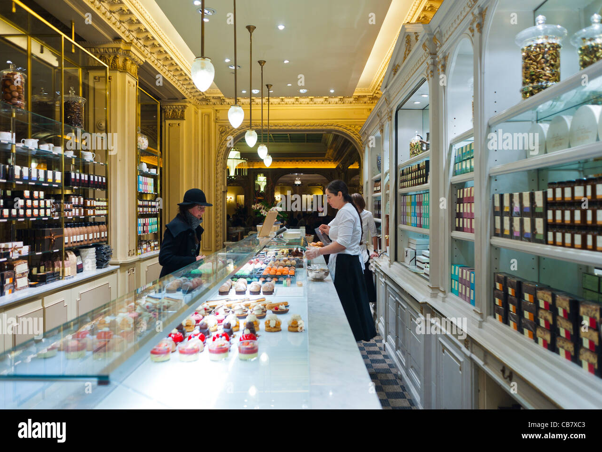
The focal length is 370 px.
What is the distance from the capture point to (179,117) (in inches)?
295

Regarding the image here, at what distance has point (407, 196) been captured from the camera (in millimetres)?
4072

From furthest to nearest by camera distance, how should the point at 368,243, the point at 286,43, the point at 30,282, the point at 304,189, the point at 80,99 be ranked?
1. the point at 304,189
2. the point at 368,243
3. the point at 286,43
4. the point at 80,99
5. the point at 30,282

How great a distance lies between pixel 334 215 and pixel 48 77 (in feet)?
42.6

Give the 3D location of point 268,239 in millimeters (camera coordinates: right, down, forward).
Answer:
(-381, 158, 4411)

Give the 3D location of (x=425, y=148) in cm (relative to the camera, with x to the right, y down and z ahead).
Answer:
(119, -74, 355)

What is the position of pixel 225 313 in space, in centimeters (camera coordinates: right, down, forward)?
(-41, 48, 205)

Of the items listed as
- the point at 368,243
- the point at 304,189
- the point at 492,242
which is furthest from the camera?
the point at 304,189

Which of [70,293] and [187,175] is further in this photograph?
[187,175]

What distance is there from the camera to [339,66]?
5.96 metres

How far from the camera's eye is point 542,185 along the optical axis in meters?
2.08

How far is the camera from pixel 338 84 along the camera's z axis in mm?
6859

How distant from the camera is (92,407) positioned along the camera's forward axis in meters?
1.10

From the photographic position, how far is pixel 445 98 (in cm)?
282

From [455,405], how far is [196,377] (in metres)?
1.85

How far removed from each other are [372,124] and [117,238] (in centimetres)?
425

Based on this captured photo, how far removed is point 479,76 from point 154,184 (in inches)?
210

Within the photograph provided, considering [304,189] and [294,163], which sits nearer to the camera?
[294,163]

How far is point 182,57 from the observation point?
6.30 m

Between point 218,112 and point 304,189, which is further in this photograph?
point 304,189

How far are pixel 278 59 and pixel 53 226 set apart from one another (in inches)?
152

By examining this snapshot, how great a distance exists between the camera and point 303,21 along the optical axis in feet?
14.8

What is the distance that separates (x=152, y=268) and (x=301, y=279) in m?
3.96
